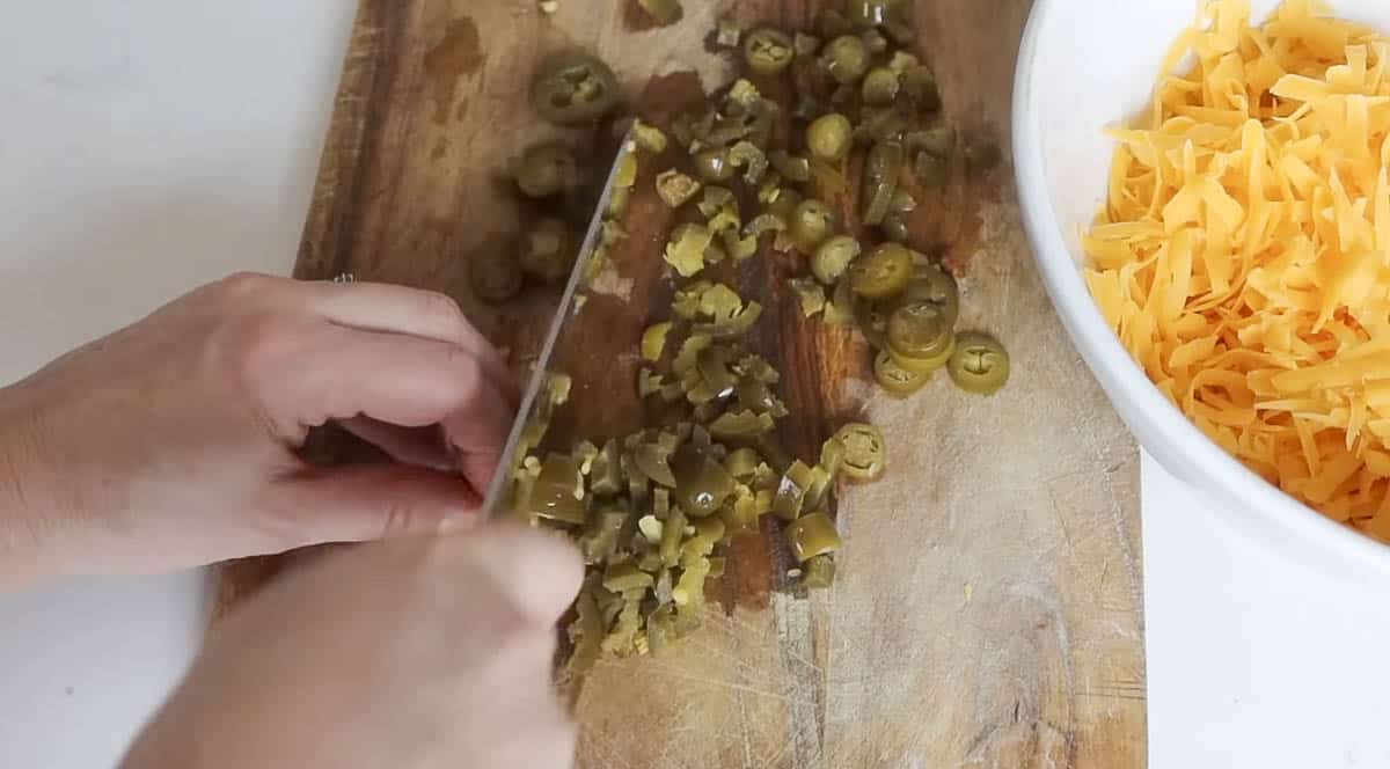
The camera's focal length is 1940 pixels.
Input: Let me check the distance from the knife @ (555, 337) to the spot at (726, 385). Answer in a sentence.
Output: They're about 0.064 m apart.
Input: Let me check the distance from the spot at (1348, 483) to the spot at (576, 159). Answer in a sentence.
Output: They're about 0.301 m apart.
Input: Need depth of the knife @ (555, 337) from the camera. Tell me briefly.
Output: Approximately 0.694 m.
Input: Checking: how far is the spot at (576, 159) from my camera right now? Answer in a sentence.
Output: I'd say 0.733 m.
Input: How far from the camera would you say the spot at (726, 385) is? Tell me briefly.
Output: Close to 0.688 m.
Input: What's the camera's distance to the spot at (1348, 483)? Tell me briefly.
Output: Approximately 0.622 m.
